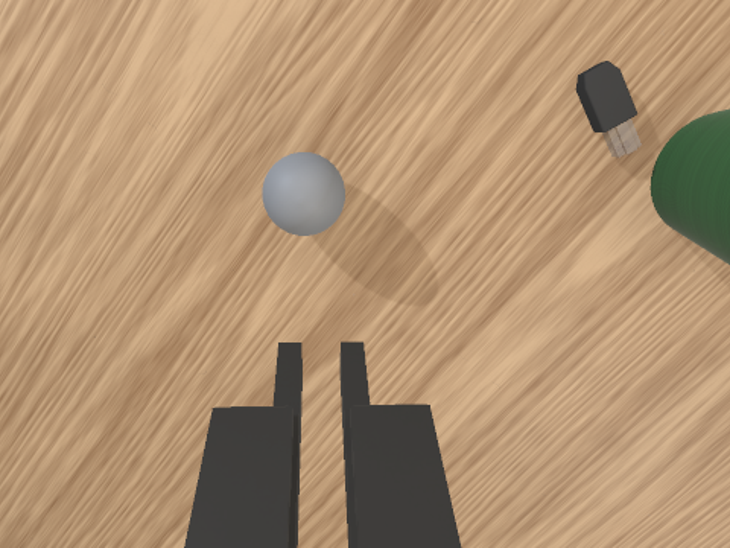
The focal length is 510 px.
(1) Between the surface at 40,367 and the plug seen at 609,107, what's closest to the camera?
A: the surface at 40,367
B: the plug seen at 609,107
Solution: B
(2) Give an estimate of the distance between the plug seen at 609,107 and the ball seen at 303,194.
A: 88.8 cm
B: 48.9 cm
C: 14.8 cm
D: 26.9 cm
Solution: C
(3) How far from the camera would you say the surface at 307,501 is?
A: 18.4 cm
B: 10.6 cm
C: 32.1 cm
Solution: C
